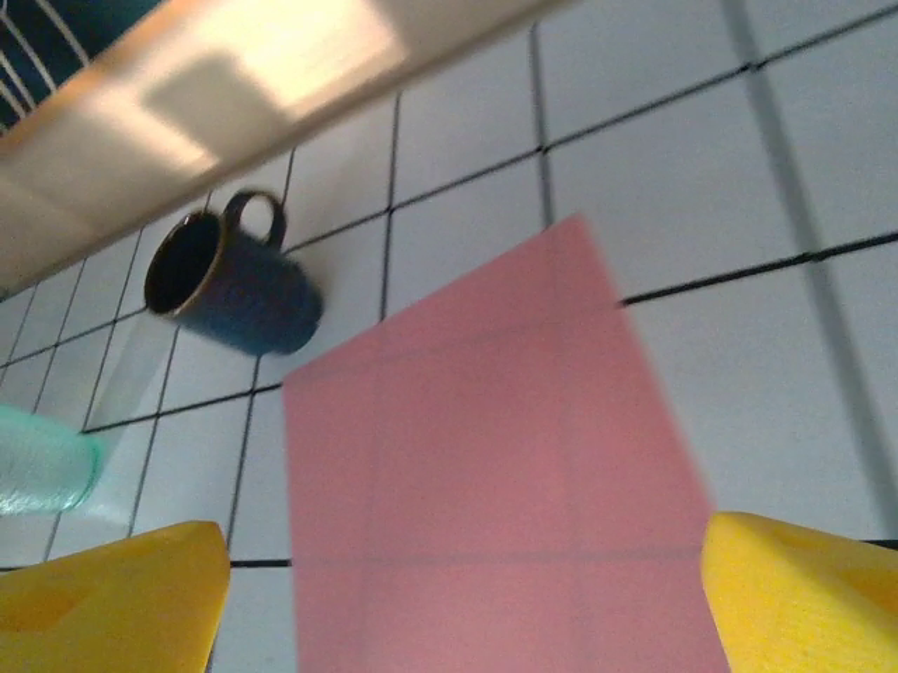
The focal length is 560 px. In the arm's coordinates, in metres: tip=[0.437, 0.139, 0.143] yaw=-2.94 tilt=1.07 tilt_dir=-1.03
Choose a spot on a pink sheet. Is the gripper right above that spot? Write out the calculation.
Pink sheet: pixel (500, 511)
Going straight down, the gripper lands at: (652, 596)
Error right in the picture ~ -0.055 m
Error up in the picture ~ 0.035 m
Picture right, in the arm's axes = (cos(yaw), sin(yaw)) = (cos(-2.94), sin(-2.94)) = (-0.980, -0.200)
Picture up, in the arm's axes = (-sin(yaw), cos(yaw)) = (0.200, -0.980)
Move = error right * picture right + error up * picture up = -0.055 * (-0.980, -0.200) + 0.035 * (0.200, -0.980) = (0.061, -0.023) m
New position = tip + move = (0.437, 0.139) + (0.061, -0.023) = (0.498, 0.116) m
Distance to move = sqrt(0.061**2 + (-0.023)**2) = 0.065 m
Lined up (within 0.02 m)? 0.065 >= 0.02, so no
